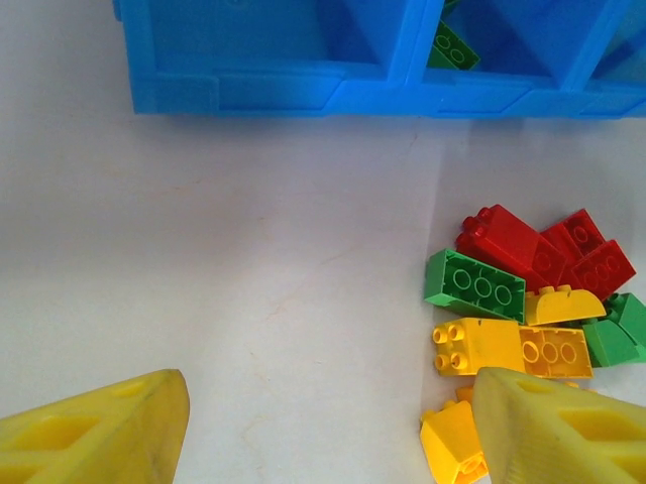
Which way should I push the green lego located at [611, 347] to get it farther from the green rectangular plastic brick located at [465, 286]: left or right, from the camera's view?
Right.

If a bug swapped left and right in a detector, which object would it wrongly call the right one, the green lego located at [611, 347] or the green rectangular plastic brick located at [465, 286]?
The green rectangular plastic brick.

